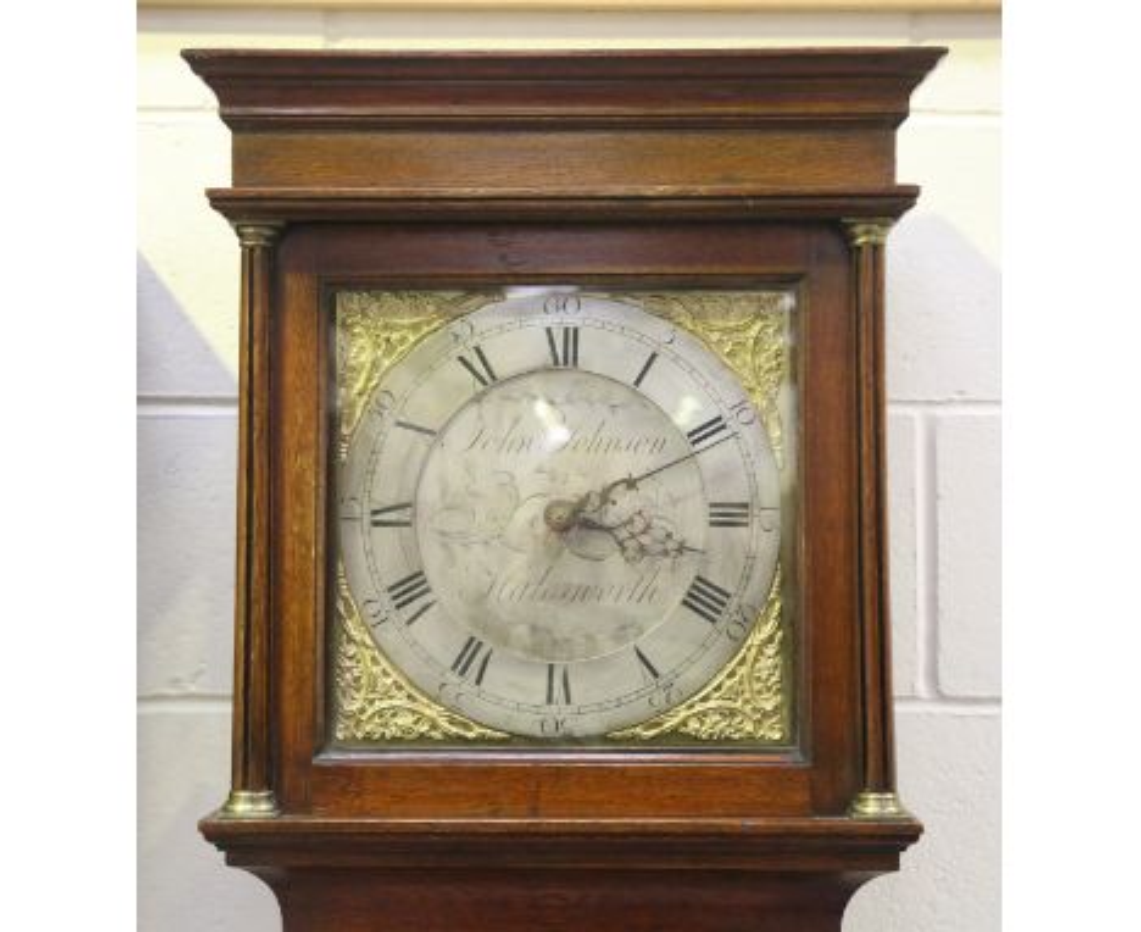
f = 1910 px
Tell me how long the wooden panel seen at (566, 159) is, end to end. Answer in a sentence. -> The maximum extent of the wooden panel seen at (566, 159) is roughly 0.44 meters.
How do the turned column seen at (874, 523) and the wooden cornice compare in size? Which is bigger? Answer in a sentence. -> When sizing up the turned column seen at (874, 523) and the wooden cornice, the larger one is the wooden cornice.
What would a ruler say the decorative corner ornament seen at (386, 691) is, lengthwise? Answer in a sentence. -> The object referred to as the decorative corner ornament seen at (386, 691) is roughly 0.13 meters long.
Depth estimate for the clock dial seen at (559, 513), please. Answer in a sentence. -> Judging by eye, the clock dial seen at (559, 513) is 1.28 meters from the camera.
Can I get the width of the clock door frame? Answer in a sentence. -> Edge to edge, the clock door frame spans 0.40 meters.
